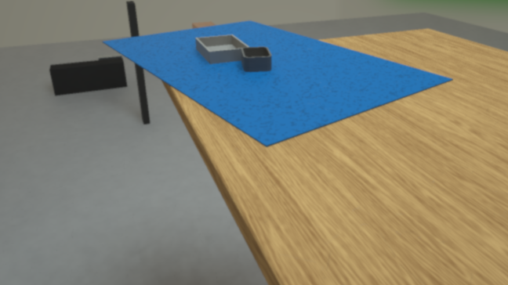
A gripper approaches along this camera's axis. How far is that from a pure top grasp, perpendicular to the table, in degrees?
62 degrees

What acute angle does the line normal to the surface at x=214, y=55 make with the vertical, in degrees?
89 degrees

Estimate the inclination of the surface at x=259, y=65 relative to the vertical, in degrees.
0 degrees

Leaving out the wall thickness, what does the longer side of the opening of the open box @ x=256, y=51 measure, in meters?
0.07m

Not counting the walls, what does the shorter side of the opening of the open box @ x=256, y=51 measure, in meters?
0.05m

